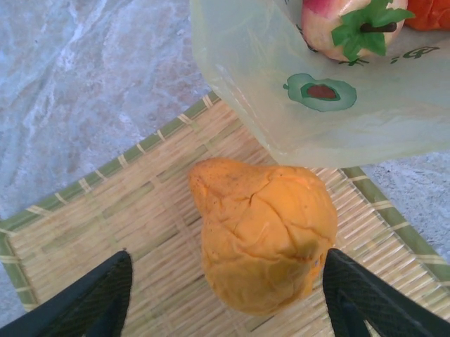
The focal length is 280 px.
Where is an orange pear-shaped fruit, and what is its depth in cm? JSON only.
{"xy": [264, 232], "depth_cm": 10.1}
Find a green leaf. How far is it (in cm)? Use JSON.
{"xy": [345, 28], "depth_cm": 15.7}
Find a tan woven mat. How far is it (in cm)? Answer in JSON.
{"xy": [105, 210], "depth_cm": 17.9}
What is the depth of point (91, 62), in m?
0.233
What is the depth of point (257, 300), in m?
0.104
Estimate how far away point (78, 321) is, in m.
0.065
